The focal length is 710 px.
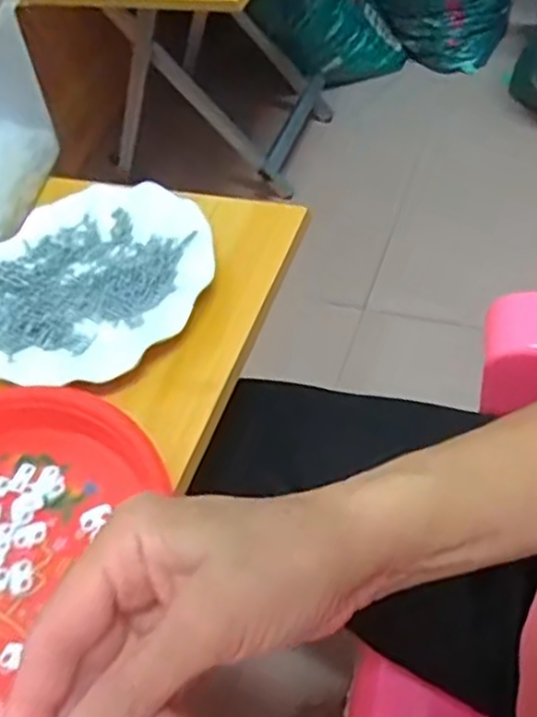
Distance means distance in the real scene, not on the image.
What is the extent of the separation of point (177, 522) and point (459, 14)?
1.269 metres

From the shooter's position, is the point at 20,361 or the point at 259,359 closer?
the point at 20,361

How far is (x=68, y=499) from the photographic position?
45.0 centimetres

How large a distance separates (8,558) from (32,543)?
1.4 centimetres

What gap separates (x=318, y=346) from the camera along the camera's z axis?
1131mm

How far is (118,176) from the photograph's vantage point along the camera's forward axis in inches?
52.12

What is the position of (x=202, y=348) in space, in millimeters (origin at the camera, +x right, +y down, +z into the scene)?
(-45, -8, 497)

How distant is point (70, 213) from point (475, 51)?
1011mm

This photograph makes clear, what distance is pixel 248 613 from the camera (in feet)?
0.765

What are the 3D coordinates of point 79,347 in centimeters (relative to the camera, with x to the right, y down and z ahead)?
(-13.1, -0.9, 51.5)

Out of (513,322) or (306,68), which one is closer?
(513,322)

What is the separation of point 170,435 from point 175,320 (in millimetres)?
79

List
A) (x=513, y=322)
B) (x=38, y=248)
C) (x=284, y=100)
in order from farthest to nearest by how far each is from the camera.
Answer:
(x=284, y=100) > (x=38, y=248) > (x=513, y=322)

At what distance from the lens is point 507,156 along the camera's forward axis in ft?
4.113

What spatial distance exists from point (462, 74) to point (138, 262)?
0.995 metres

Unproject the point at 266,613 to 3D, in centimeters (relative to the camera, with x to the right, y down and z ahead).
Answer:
(0.0, 8.1, 23.6)

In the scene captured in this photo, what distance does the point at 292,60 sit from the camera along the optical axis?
4.146 feet

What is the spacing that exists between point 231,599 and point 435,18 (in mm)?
1292

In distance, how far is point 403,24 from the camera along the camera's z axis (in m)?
1.279

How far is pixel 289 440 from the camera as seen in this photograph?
537 millimetres

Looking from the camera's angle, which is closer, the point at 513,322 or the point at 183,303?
the point at 513,322

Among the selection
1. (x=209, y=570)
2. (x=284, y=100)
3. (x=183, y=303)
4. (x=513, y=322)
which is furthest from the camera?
(x=284, y=100)

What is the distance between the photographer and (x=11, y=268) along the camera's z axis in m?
0.554
